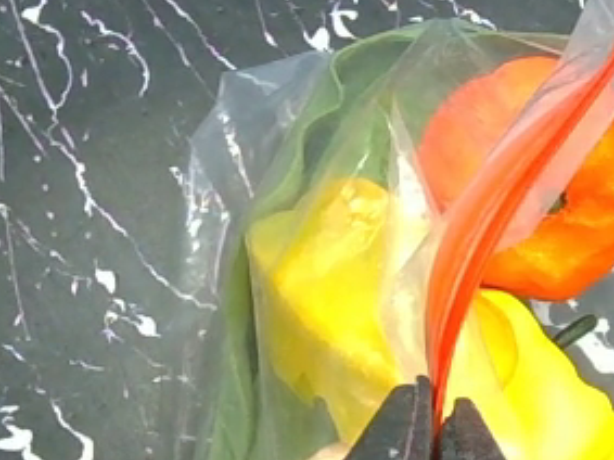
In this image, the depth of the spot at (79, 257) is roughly 34.5 centimetres.
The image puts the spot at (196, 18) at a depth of 37.7 centimetres.
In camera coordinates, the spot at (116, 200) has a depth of 35.2 centimetres.
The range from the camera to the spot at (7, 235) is 34.6 centimetres.
